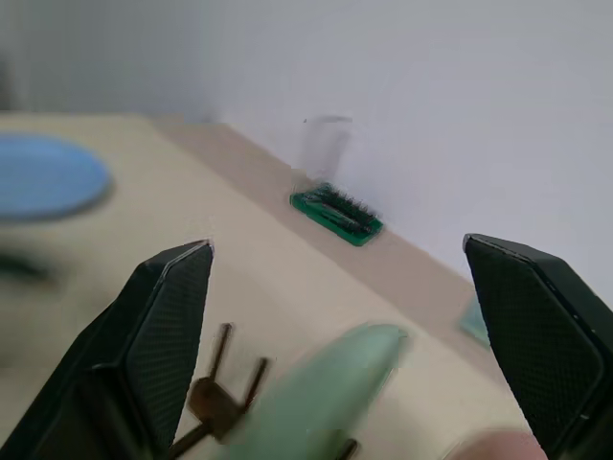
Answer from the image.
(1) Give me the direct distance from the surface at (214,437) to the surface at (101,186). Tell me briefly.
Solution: As the crow flies, the surface at (214,437) to the surface at (101,186) is 393 mm.
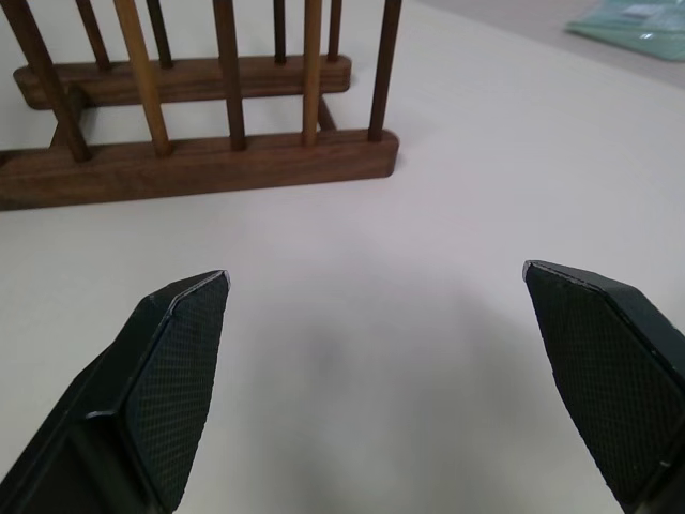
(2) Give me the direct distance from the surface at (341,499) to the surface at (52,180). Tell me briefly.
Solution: As the crow flies, the surface at (341,499) to the surface at (52,180) is 192 mm.
